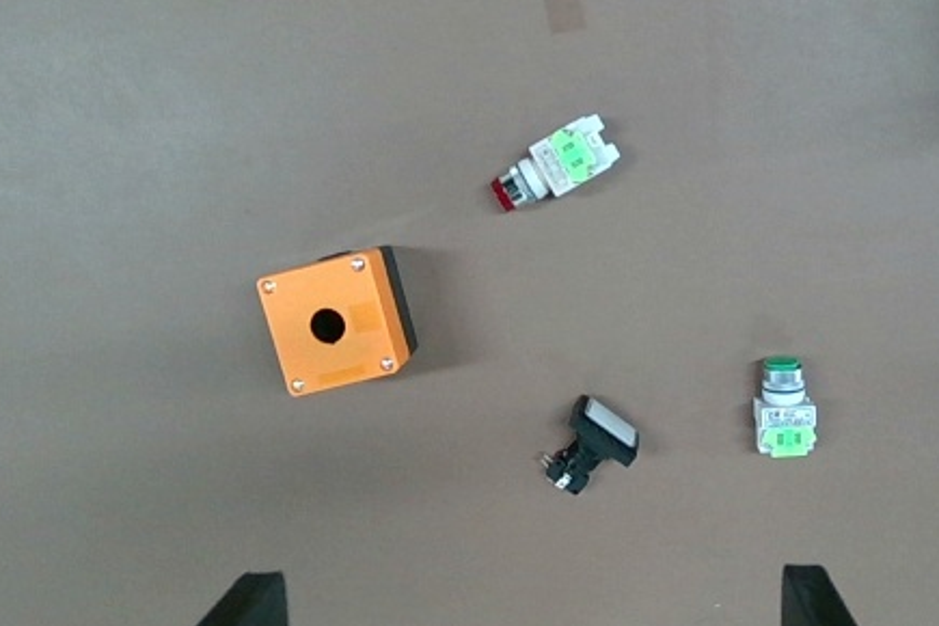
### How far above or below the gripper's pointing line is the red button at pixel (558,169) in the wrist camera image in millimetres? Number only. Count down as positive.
-94

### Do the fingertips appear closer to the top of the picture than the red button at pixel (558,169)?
no

